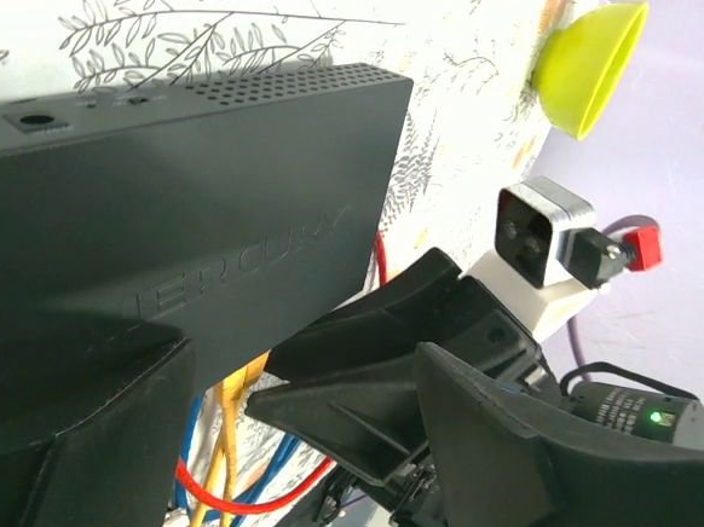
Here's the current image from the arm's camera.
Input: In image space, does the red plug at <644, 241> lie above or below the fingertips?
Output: above
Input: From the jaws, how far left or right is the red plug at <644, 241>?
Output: 14.8 centimetres to the right
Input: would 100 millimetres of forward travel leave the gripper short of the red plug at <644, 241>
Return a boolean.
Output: false
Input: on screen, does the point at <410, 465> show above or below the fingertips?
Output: below
